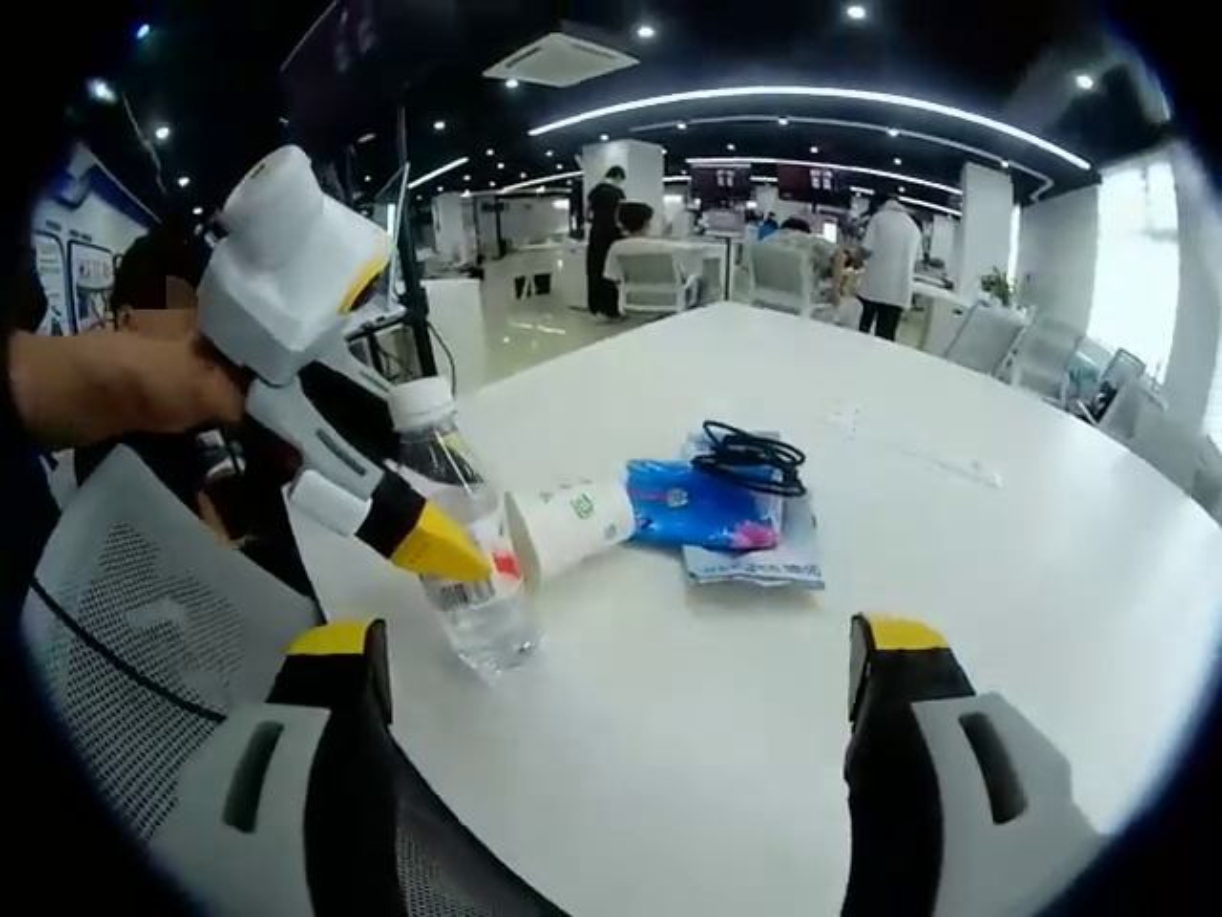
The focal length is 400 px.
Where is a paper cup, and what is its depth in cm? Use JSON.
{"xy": [566, 524], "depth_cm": 27.2}
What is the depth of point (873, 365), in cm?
68.5
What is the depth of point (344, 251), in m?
0.105
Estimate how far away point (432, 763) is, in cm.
16.2
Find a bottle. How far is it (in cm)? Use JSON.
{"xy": [489, 629], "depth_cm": 19.7}
